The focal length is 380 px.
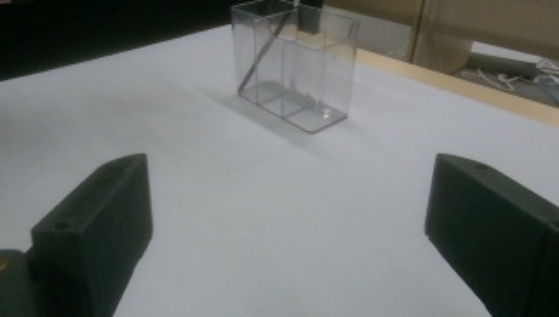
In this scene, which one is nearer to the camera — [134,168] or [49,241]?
[49,241]

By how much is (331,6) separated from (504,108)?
5.608 ft

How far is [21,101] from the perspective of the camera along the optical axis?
0.423 meters

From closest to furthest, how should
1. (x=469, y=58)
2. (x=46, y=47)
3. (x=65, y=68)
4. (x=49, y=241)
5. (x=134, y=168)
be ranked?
1. (x=49, y=241)
2. (x=134, y=168)
3. (x=65, y=68)
4. (x=46, y=47)
5. (x=469, y=58)

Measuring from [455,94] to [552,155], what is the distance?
12.7cm

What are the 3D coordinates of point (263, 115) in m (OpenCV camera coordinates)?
(-0.018, -0.046, 0.406)

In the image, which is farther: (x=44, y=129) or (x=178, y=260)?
(x=44, y=129)

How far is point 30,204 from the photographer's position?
286mm

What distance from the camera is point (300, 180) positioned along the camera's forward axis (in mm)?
318

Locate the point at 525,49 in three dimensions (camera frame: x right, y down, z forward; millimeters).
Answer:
(923, -412, 1477)

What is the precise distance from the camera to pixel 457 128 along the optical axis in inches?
15.37

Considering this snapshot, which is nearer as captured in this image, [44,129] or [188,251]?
[188,251]

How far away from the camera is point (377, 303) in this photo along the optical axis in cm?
22.8

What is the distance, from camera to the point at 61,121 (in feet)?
1.277

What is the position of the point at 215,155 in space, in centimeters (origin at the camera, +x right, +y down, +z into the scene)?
(-6.0, -0.3, 34.5)

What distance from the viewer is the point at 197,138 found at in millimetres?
368

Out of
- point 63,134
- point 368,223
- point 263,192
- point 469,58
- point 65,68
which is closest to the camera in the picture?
point 368,223

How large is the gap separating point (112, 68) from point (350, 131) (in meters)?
0.340

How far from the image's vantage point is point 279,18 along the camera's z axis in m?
0.385

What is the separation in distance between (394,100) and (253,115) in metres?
0.163

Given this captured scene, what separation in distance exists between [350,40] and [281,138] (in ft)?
0.363

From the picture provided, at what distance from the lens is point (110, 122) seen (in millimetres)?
389

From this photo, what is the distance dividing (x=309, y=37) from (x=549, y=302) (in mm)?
351
